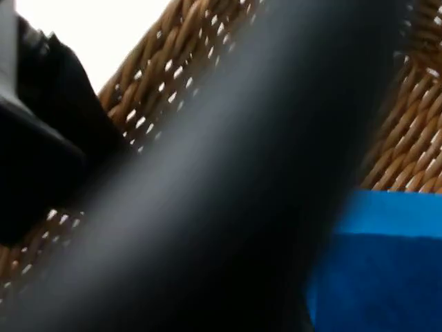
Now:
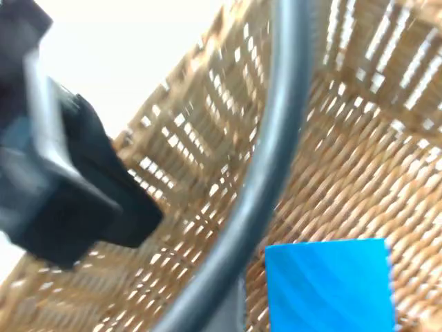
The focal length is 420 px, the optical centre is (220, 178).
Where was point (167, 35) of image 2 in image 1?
out of view
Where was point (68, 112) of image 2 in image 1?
[27, 49]
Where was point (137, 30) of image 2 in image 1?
out of view
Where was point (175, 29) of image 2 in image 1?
out of view
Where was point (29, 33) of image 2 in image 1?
out of view
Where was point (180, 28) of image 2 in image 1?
out of view
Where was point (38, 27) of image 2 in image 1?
out of view
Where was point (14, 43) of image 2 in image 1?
out of view
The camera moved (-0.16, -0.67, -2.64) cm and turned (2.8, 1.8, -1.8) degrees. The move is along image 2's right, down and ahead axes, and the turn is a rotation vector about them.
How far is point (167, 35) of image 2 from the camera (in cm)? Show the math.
Same point in image 1: out of view, so can't triangulate
Depth ~ 38.7 cm
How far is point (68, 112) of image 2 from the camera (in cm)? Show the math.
Same point in image 1: (27, 49)
Lens distortion: small
With the camera's turn undone = (27, 49) rotated by (-2.8, -1.8, 1.8) degrees = (18, 63)
Shift in x = 18 - 68 = -50 px
Pixels from centre = 18 - 220 = -202 px
Depth = (focal length * move right - pixels from centre * move ahead) / shift = (420 * (-0.16) - (-202) * (-2.64)) / (-50) = (-67.2 - 533.28) / (-50) = -600.48 / (-50) = 12.0 cm
